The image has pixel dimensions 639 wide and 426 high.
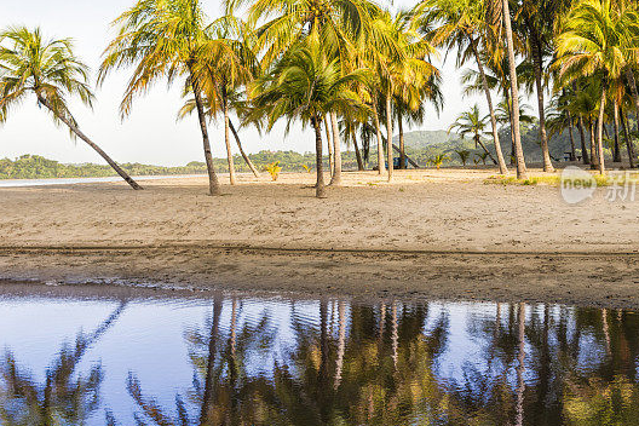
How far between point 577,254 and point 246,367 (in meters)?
7.76

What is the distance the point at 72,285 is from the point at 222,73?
12404 mm

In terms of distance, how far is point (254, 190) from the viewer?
76.6 ft

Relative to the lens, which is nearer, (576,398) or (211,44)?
(576,398)

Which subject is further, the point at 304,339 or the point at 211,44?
the point at 211,44

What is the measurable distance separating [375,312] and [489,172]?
25.0 m

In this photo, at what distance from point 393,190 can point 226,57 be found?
7.06 metres

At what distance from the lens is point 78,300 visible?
931cm

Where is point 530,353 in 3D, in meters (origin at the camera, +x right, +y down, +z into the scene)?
(1.99, 1.33, 5.80)

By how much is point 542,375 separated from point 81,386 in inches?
153

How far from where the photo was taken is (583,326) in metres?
6.78

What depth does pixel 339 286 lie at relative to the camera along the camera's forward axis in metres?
9.64

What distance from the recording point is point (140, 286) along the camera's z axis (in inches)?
406

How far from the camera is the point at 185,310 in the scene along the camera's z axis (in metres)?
8.33

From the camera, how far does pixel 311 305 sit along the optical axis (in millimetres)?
8337

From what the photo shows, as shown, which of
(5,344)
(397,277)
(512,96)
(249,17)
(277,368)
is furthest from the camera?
(512,96)

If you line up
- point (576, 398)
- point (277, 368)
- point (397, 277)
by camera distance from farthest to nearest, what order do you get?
1. point (397, 277)
2. point (277, 368)
3. point (576, 398)

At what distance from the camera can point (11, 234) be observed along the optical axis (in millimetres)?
15175

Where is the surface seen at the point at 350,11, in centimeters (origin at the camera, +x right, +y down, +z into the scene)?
(99, -641, 1932)

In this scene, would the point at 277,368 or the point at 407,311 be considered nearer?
the point at 277,368

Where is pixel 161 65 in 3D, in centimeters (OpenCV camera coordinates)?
(-511, -478, 2003)

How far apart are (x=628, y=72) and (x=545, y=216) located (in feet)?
46.2

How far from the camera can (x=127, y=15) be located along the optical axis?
19.7 meters
